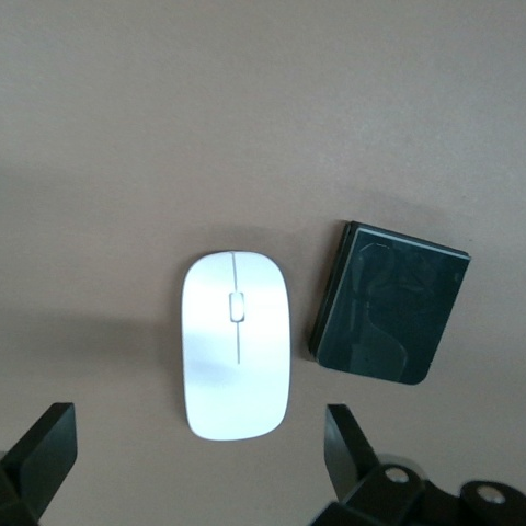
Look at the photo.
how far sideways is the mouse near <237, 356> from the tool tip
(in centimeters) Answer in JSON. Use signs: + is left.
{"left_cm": -1.5}
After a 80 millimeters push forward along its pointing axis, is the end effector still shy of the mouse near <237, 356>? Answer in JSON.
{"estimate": false}
